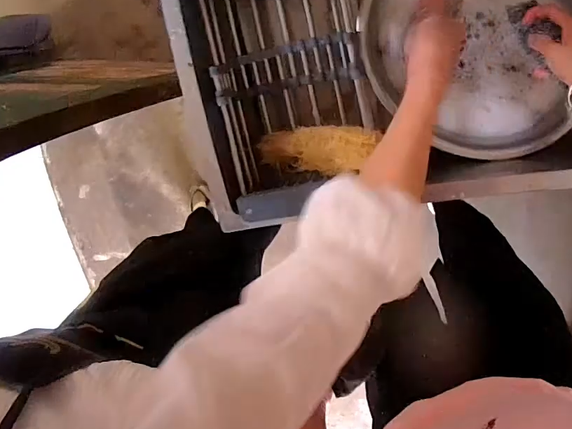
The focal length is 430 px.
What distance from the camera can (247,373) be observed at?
0.775 ft

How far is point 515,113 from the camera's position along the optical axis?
0.559 m

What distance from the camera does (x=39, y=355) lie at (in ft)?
0.989

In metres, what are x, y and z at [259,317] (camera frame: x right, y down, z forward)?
(-0.018, 0.068, 0.281)

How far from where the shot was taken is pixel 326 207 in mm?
330

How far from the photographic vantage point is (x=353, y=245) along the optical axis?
30.7cm

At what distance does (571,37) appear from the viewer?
37.0cm

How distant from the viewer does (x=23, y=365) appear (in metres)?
0.280

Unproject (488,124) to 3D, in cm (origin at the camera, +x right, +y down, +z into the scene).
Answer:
(28.7, -13.6, 56.8)

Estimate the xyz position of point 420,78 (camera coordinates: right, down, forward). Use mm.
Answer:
(126, -135, 392)

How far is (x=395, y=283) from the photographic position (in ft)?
1.040

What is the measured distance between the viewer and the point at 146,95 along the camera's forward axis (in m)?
0.748
